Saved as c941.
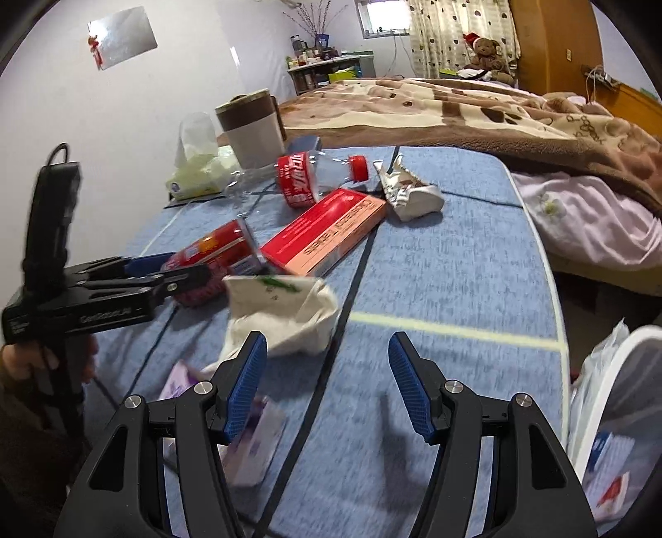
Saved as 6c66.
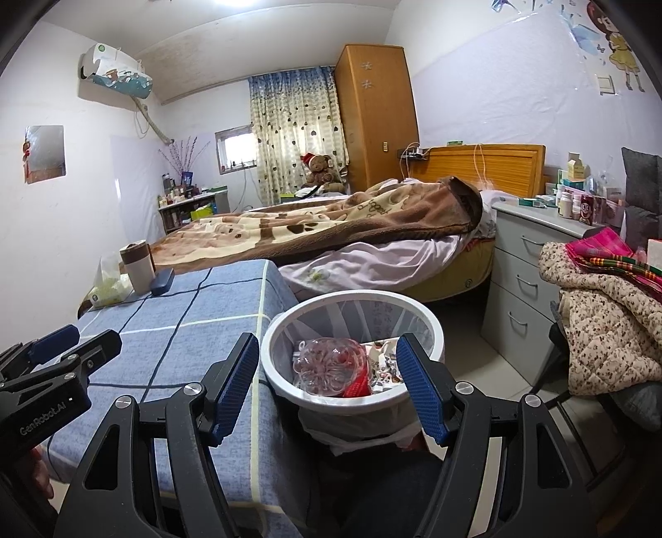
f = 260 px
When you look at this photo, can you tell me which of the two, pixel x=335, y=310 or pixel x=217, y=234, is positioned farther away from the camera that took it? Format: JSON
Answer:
{"answer": "pixel x=217, y=234"}
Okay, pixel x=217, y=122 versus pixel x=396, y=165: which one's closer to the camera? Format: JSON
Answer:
{"answer": "pixel x=396, y=165"}
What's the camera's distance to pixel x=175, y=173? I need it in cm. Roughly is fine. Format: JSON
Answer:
{"answer_cm": 250}
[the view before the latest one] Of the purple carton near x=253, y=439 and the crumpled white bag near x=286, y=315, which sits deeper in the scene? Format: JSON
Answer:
{"answer": "crumpled white bag"}
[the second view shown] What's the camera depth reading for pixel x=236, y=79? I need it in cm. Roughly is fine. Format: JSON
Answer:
{"answer_cm": 219}
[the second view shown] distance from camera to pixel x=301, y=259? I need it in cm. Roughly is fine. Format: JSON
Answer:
{"answer_cm": 80}
